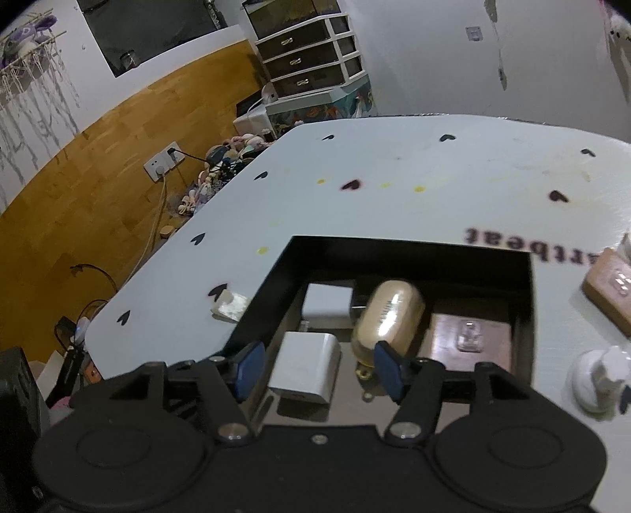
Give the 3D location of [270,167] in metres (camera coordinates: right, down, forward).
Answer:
(-0.102, -0.210, 0.548)

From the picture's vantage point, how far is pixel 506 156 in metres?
0.340

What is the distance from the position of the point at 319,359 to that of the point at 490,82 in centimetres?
108.9

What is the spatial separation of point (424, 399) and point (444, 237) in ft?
0.811

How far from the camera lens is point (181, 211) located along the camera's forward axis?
980 millimetres

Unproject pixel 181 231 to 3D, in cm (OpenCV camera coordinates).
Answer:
(-26.3, -7.8, 49.9)

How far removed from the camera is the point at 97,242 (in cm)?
80.8

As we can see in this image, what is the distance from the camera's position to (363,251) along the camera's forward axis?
23.1 centimetres

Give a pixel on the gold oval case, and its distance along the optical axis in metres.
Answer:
(391, 316), 0.199 metres

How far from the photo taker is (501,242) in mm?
253

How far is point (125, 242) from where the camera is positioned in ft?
2.941

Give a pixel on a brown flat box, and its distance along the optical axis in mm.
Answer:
[469,339], 188 mm

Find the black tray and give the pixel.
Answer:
(260, 304)

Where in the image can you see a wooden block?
(609,288)

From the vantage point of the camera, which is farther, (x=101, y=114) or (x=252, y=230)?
(x=101, y=114)

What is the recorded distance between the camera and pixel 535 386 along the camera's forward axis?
16.0 centimetres

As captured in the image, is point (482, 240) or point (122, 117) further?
point (122, 117)

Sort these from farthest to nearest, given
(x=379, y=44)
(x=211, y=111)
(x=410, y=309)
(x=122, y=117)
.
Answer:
(x=211, y=111) > (x=379, y=44) > (x=122, y=117) > (x=410, y=309)

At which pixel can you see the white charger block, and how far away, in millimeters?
(306, 369), 205 millimeters

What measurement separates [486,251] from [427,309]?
7.0 centimetres

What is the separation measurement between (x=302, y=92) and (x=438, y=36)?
560mm

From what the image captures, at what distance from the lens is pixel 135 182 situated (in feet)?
2.877
